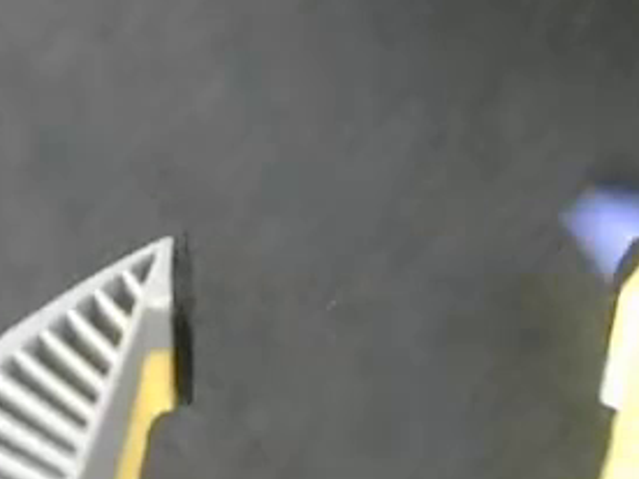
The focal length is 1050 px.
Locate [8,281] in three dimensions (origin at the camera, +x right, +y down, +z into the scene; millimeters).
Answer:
(-54, 7, 181)

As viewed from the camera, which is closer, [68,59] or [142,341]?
[142,341]

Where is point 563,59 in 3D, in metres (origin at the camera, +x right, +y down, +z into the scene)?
(0.037, -0.027, 0.160)

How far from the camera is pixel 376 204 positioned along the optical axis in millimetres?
169

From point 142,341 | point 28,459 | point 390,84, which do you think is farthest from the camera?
point 390,84

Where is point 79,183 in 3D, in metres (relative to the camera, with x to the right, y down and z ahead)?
(-0.040, -0.009, 0.176)

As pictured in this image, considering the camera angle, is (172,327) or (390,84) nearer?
(172,327)

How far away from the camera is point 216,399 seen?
180mm

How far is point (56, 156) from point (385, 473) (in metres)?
0.07

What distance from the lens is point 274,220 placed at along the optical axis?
17.2cm

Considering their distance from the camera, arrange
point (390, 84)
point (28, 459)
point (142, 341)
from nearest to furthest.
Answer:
1. point (28, 459)
2. point (142, 341)
3. point (390, 84)

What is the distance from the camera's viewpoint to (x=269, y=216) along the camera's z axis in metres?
0.17

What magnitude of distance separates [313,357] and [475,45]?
0.06 meters

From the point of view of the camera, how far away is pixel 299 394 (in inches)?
6.98

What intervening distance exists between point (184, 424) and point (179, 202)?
0.124 ft

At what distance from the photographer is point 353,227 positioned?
171 millimetres

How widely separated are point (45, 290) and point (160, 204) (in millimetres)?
26

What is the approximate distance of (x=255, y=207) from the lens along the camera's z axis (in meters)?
0.17

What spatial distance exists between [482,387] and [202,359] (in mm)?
46

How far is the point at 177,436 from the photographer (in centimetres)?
18.2

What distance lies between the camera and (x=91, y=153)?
0.572ft

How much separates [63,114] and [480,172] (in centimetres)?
6.9

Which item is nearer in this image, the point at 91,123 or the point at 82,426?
the point at 82,426
